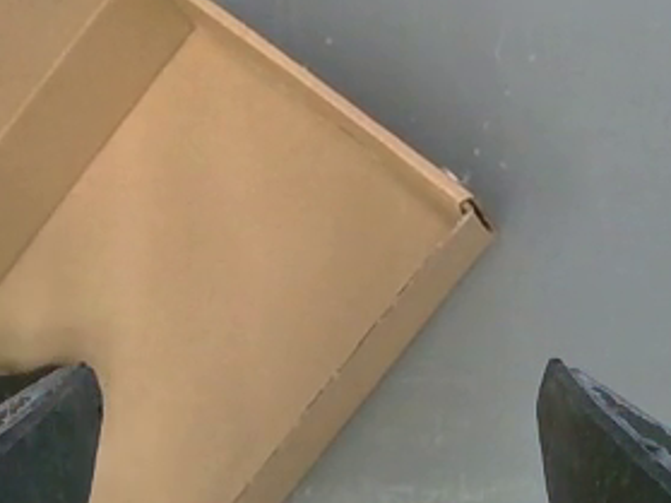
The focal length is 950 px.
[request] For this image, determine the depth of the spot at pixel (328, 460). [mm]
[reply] About 400 millimeters from the camera.
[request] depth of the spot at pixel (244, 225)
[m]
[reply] About 0.43 meters from the camera.
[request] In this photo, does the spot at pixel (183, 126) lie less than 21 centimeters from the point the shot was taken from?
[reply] No
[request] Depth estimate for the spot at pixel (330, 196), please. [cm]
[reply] It's 42 centimeters away.
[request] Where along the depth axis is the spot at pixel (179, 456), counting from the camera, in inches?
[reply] Its depth is about 16 inches.
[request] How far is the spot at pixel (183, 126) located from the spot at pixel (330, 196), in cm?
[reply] Close to 8 centimeters.
